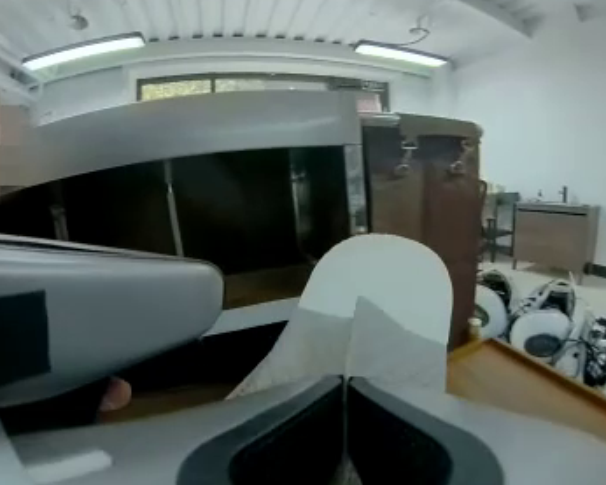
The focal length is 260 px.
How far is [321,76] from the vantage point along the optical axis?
11.038 ft

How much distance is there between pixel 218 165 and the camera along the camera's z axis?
0.733 metres

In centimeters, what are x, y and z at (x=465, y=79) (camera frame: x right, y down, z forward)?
(221.0, -237.0, 295.9)

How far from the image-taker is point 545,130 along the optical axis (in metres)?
2.030

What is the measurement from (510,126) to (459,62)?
4.470 ft

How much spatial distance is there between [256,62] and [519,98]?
10.675 ft

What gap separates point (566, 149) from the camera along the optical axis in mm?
1837

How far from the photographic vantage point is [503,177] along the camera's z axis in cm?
265.1

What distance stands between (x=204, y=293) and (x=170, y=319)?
0.63 inches

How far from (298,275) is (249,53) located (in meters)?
3.279

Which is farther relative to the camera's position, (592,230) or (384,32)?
(384,32)

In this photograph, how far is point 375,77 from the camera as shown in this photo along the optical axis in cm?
344.5

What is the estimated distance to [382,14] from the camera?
227.1cm

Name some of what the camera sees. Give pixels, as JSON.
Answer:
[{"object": "slipper", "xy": [372, 296]}]

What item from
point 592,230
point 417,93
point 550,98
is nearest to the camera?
point 592,230

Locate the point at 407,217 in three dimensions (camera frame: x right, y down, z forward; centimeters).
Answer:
(18.7, -4.5, 44.9)

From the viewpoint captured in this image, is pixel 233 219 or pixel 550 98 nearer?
pixel 233 219

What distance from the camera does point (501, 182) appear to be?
8.826ft
